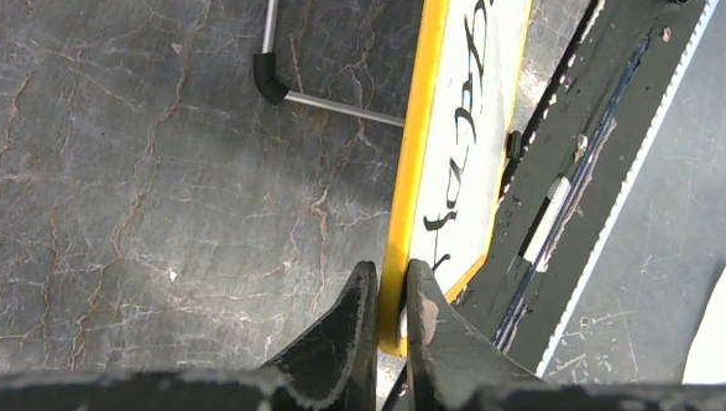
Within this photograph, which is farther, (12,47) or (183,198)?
(183,198)

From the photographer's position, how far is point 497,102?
248 mm

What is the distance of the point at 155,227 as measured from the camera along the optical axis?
0.256m

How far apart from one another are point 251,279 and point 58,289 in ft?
0.282

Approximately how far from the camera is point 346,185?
0.992 feet

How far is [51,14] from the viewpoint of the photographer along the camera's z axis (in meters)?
0.223

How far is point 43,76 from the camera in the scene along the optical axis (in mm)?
225

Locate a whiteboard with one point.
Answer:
(473, 93)

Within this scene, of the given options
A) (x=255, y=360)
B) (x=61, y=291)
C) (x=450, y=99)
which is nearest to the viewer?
(x=450, y=99)

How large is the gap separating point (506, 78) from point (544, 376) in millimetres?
265

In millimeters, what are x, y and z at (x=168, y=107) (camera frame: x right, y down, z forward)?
(-88, -45, 250)

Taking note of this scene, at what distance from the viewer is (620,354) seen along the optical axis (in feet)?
1.527

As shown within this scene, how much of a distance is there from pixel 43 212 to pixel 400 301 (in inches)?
7.37

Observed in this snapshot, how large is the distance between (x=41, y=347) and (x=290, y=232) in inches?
4.79

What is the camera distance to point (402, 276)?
13.1 cm

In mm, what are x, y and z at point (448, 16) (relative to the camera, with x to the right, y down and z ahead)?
(21, -46, 129)

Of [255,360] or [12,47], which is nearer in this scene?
[12,47]

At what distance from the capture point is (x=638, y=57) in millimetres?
415
